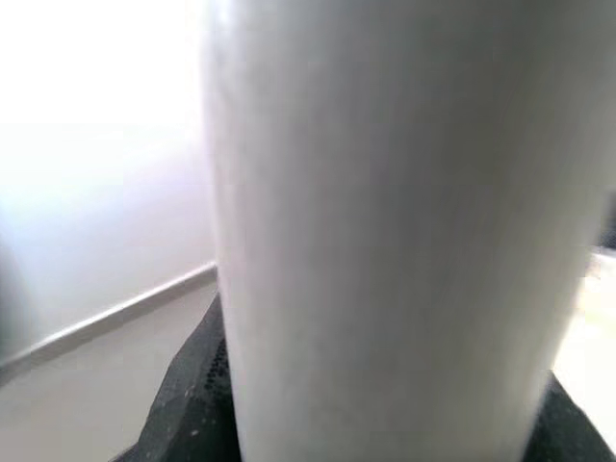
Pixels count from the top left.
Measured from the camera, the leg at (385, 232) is 46 mm away.
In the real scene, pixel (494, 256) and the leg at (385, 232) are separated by 14 mm, point to point.
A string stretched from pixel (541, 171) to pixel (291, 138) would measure 29 mm.
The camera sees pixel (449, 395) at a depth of 58 mm.
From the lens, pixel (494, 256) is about 49 mm away.
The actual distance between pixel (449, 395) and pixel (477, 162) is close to 35 mm.
